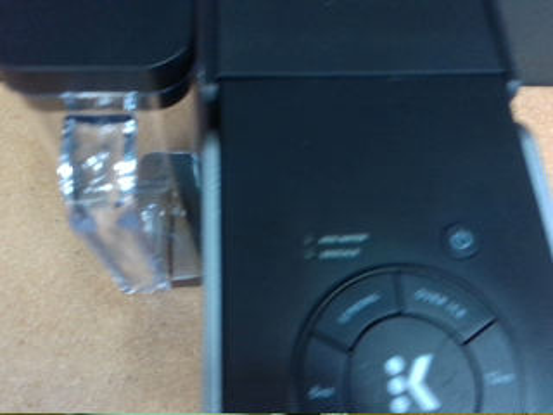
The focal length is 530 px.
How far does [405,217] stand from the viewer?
174 mm

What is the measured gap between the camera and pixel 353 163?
0.594 ft

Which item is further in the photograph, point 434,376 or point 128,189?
point 128,189

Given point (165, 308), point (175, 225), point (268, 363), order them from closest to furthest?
point (268, 363) → point (175, 225) → point (165, 308)

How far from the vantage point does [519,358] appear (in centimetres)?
15.9

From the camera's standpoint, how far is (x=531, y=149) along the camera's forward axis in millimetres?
190

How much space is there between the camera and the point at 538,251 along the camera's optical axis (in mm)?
173

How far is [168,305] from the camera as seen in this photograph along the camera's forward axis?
459 millimetres

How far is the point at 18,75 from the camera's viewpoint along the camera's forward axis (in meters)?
0.188

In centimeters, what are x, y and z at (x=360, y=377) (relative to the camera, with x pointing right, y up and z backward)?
(2.2, -4.9, -15.3)

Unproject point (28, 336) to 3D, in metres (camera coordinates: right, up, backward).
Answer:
(-0.212, -0.107, -0.440)

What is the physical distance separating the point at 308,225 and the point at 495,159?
0.235ft

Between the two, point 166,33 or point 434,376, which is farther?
point 166,33

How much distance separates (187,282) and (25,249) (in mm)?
147

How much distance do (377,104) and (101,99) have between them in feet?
0.343

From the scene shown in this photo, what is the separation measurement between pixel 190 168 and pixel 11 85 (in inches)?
4.09

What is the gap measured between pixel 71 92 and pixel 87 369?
304 millimetres

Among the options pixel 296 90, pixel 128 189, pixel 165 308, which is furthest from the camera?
pixel 165 308

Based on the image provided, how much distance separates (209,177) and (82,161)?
66mm

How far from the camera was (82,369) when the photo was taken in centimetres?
43.4

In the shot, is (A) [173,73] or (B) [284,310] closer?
(B) [284,310]

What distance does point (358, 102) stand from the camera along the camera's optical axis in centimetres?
19.1

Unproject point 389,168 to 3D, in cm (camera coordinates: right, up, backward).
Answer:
(3.6, 1.3, -18.1)
